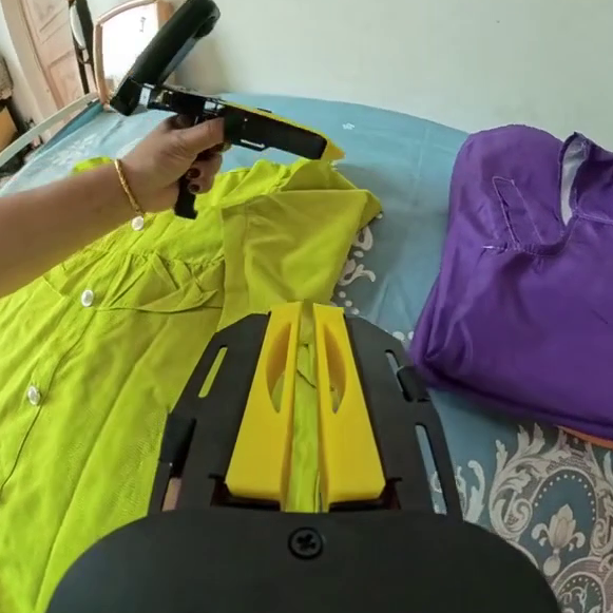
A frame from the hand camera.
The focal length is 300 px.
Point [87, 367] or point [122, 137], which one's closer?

point [87, 367]

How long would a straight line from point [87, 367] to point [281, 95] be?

83.2 centimetres

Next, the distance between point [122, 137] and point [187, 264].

67.1 centimetres

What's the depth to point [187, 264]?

36.5 centimetres

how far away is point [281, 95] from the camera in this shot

73.5 centimetres

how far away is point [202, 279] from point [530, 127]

55.5 centimetres

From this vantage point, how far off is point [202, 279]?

34.8 centimetres

